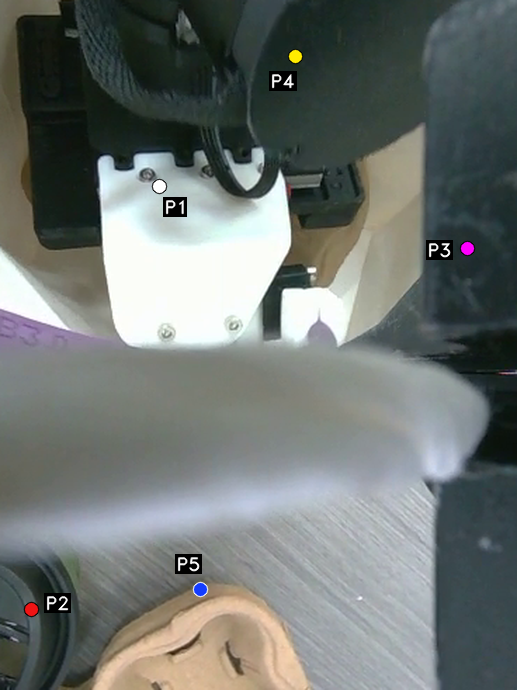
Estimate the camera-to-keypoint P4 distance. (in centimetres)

That's 9.0 cm.

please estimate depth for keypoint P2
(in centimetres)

Around 21.5 cm.

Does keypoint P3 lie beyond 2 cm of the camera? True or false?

True

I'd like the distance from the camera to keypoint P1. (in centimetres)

Looks like 15.6 cm.

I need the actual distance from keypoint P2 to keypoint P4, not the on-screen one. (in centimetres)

The distance is about 21.8 cm.

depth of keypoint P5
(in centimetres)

It's roughly 29.8 cm from the lens.

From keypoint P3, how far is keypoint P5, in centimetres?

Around 30.3 cm, point to point.

